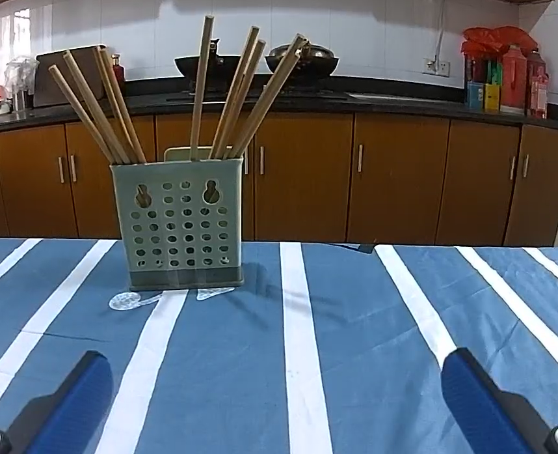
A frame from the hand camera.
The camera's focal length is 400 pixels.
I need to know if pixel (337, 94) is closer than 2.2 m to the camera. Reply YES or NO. YES
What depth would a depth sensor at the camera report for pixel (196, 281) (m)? 0.44
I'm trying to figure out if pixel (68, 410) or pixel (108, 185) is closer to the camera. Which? pixel (68, 410)
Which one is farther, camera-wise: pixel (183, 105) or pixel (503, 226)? pixel (503, 226)
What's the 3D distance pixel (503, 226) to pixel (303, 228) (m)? 0.97
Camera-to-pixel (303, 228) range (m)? 1.64
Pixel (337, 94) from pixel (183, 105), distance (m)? 0.71
